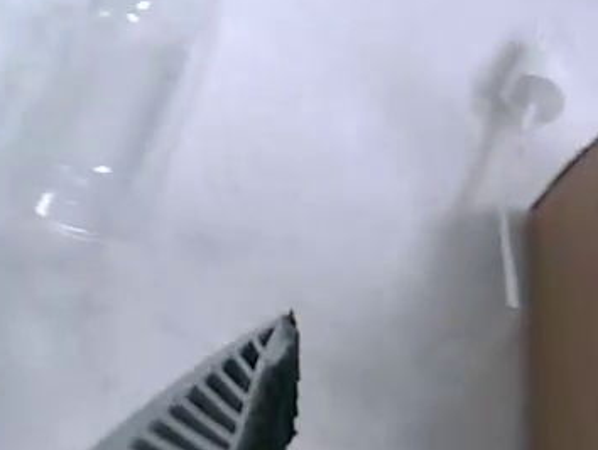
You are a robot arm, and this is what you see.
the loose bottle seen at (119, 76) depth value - 0.255 meters
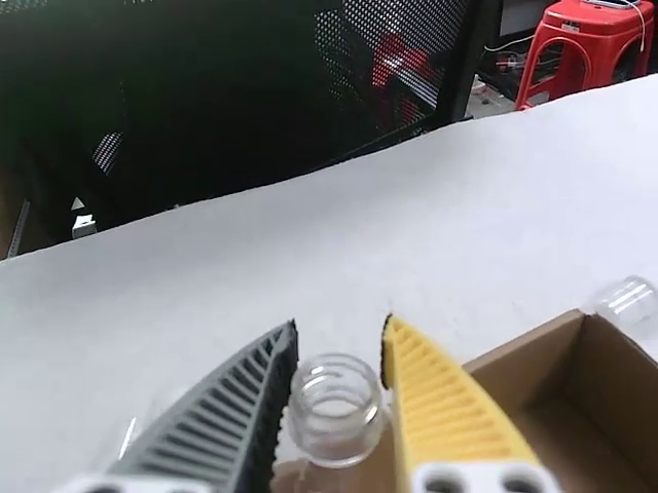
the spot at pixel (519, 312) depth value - 0.250 meters
